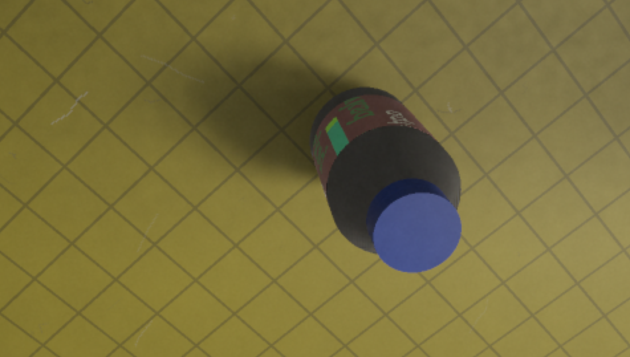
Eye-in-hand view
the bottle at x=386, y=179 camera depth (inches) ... 9.0
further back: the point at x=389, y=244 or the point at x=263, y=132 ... point at x=263, y=132
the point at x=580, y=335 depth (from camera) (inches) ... 14.8
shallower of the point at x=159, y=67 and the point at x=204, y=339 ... point at x=159, y=67
